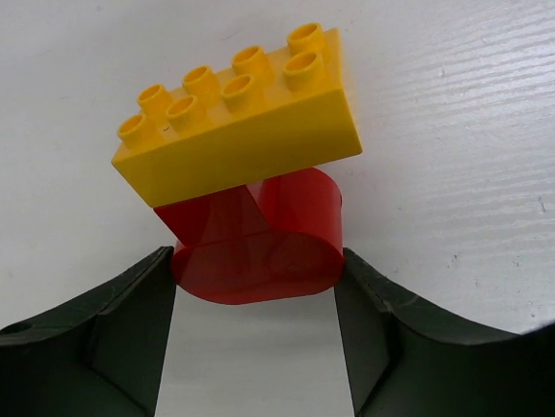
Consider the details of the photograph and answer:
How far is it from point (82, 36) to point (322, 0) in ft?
0.38

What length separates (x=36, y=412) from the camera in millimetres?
62

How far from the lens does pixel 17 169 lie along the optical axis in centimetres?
20.2

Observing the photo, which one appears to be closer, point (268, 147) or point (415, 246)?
point (268, 147)

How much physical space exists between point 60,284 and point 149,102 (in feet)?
0.48

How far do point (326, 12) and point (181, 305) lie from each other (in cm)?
14.4

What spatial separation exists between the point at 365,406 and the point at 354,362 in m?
0.01

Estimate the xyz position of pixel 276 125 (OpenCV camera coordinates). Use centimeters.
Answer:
(0.0, -1.9, 8.8)

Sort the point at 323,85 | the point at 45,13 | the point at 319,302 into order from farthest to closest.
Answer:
the point at 45,13 > the point at 319,302 > the point at 323,85

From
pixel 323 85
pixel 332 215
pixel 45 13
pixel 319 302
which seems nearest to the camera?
pixel 323 85

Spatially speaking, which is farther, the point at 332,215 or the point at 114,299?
the point at 332,215

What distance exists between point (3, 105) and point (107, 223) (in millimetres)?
88

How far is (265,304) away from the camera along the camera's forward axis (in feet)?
0.56

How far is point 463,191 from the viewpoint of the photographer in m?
0.14

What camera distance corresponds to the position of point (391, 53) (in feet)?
0.47

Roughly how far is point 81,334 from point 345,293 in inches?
3.19

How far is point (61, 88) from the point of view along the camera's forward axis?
18.7cm

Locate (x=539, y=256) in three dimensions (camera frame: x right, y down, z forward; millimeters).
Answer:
(94, 17, 137)

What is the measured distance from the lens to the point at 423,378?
62 millimetres

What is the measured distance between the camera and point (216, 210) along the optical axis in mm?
112

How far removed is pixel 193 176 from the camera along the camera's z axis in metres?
0.10

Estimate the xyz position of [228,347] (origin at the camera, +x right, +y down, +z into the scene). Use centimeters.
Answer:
(-2.3, 6.6, 17.9)

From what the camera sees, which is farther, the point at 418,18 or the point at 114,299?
the point at 418,18
